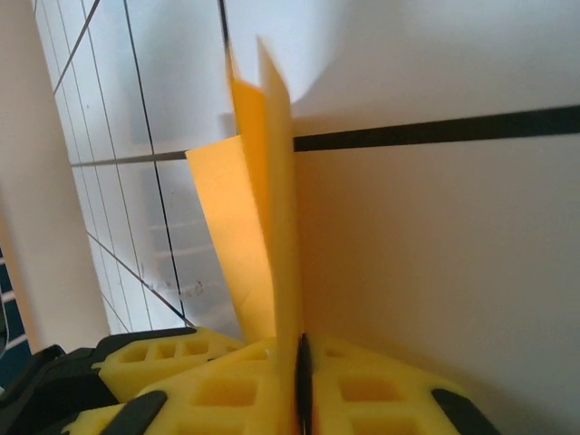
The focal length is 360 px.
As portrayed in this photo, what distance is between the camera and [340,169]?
87 mm

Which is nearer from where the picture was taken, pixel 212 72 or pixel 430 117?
pixel 430 117

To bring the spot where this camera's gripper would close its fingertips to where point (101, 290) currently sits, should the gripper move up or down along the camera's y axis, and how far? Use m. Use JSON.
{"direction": "down", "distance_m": 0.075}

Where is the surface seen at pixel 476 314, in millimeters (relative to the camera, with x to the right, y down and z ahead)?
(35, 18, 67)

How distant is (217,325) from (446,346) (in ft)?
0.423

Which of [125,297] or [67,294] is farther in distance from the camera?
[67,294]

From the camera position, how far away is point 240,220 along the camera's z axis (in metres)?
0.119

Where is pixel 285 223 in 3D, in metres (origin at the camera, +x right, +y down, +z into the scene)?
(-0.001, 0.000, 0.087)

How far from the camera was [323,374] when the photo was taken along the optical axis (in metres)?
0.068

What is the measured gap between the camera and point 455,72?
6.1 centimetres

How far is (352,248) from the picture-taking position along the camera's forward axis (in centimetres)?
9.0

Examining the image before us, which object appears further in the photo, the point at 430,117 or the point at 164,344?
the point at 164,344

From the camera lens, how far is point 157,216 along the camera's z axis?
22.1 cm

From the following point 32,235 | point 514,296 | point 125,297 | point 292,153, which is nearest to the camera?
point 514,296

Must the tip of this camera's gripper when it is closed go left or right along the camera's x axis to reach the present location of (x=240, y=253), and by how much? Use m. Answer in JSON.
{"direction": "left", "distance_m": 0.019}

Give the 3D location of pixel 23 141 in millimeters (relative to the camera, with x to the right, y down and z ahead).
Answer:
(-389, -116, 517)

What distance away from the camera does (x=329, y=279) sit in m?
0.100

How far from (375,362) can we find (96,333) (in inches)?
25.81

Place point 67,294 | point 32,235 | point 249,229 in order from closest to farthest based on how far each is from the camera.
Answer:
point 249,229, point 32,235, point 67,294

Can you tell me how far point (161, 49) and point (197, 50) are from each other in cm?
3.7

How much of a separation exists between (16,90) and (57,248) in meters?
0.237

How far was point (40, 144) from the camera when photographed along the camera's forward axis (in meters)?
0.527

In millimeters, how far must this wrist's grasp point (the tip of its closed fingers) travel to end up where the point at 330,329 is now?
16

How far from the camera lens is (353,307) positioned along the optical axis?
9.5 centimetres

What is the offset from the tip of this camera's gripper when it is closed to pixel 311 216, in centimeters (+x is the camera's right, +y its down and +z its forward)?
(0.4, -3.6, 0.7)

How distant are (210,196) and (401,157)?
74 millimetres

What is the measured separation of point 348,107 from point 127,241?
282 millimetres
